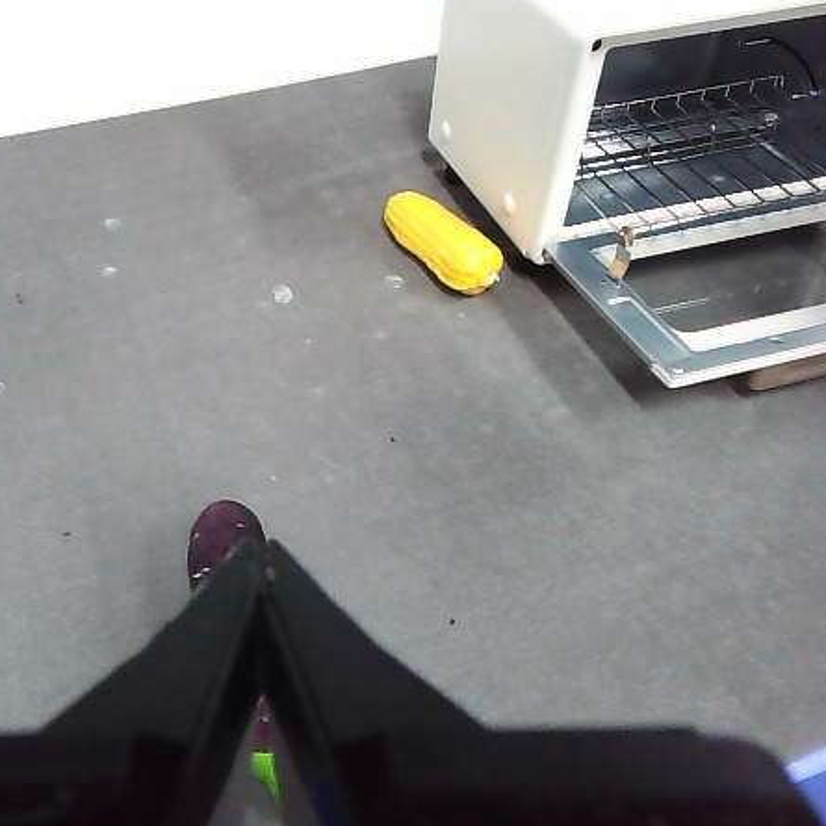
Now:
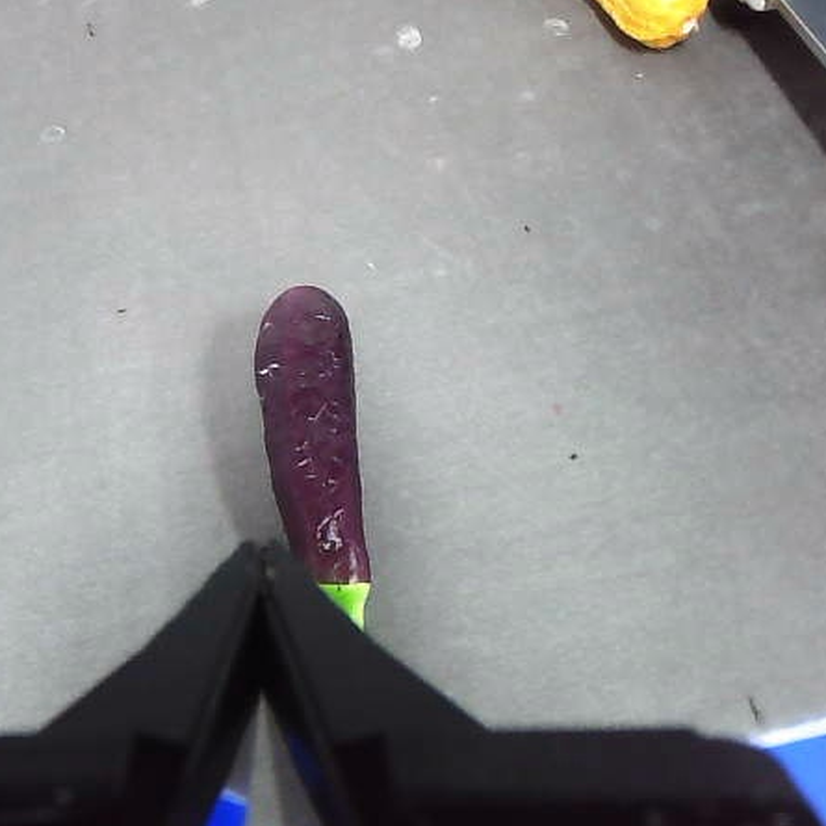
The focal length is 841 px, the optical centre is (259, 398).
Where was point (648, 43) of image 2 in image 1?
[464, 291]
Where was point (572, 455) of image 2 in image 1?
[451, 621]
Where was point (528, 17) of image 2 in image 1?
[373, 275]
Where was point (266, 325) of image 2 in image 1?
[195, 536]
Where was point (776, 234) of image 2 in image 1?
[578, 431]
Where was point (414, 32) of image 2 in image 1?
[287, 289]
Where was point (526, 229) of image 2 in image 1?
[392, 439]
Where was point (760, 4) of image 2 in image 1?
[540, 260]
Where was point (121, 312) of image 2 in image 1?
[66, 536]
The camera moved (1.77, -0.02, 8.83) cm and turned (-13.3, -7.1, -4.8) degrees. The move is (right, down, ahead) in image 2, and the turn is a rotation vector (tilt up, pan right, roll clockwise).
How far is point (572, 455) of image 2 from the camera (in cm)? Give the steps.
Match in image 1: (451, 621)
Lens distortion: small
Corrected for the turn = (451, 621) rotated by (13.3, 7.1, 4.8) degrees = (544, 444)
Disparity in x = 544 - 572 = -28 px
Pixels from centre = 544 - 259 = 285 px
Depth = (focal length * move right - pixels from centre * move ahead) / disparity = (841 * 1.77 - 285 * 8.83) / (-28) = (1488.57 - 2516.55) / (-28) = -1027.98 / (-28) = 36.7 cm
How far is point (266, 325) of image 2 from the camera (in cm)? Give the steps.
Match in image 1: (195, 536)
Lens distortion: small
Corrected for the turn = (195, 536) rotated by (13.3, 7.1, 4.8) degrees = (297, 338)
Disparity in x = 297 - 266 = 31 px
Pixels from centre = 297 - 259 = 38 px
Depth = (focal length * move right - pixels from centre * move ahead) / disparity = (841 * 1.77 - 38 * 8.83) / 31 = (1488.57 - 335.54) / 31 = 1153.03 / 31 = 37.2 cm
